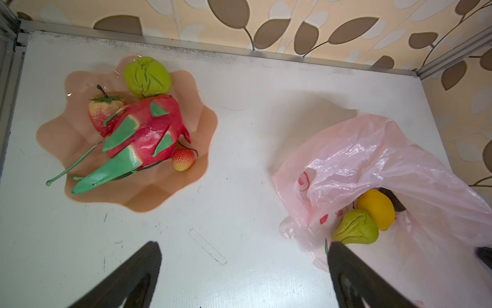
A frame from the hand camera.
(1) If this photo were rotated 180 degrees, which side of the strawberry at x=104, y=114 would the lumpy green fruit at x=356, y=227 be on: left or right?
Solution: left
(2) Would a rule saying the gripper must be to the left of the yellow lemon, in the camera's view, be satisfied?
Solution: yes
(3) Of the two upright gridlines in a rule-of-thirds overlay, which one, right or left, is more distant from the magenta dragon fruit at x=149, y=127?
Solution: right
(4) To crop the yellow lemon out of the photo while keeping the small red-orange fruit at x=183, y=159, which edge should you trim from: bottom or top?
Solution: bottom
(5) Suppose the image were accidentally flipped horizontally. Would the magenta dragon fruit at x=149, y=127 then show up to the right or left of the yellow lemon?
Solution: right
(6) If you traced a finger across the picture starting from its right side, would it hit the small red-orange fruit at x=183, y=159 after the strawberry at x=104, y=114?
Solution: no
